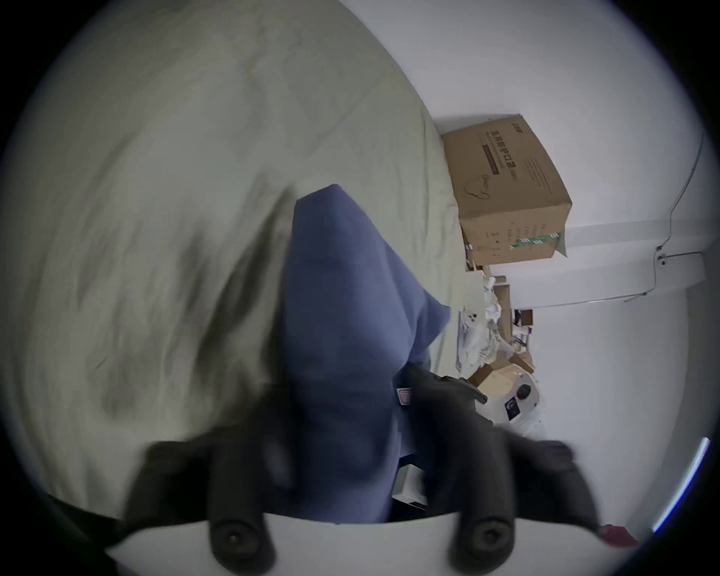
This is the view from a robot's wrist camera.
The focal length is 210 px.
**Question:** Please estimate how far pixel [212, 214] lies from pixel [414, 156]. I need it in centimeters.
**Answer:** around 39.8 cm

**Question:** Depth of pixel [294, 164] from the viewer, in centimeters?
**Answer:** around 12.5 cm

**Question:** Which is further into the scene, pixel [224, 125] or pixel [414, 156]?
**Answer:** pixel [414, 156]

**Question:** Range to pixel [218, 306], in centimeters?
**Answer:** around 8.4 cm

